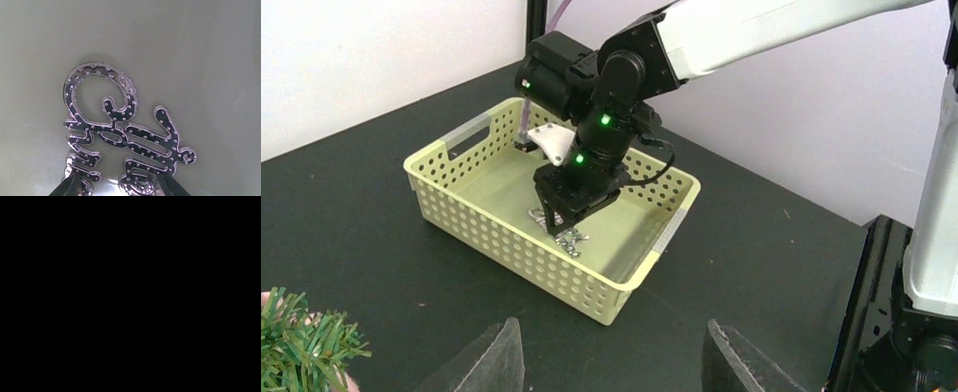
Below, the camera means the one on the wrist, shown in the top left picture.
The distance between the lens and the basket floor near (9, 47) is 8.4 centimeters.
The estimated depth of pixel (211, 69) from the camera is 8.6 centimeters.
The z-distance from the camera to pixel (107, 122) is 9.1 centimeters.
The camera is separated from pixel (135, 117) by 9.0 centimeters.
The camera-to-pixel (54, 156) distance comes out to 9.4 centimeters.
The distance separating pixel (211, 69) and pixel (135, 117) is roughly 3.1 centimeters.
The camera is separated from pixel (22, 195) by 9.8 centimeters.
